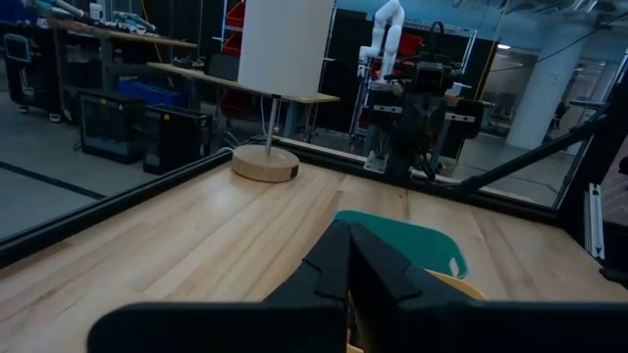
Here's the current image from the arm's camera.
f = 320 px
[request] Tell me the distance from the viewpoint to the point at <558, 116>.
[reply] approx. 3.57 m
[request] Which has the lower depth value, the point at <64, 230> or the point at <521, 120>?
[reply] the point at <64, 230>
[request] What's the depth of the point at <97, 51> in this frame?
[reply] approx. 3.18 m
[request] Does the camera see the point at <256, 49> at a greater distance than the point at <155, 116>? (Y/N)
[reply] N
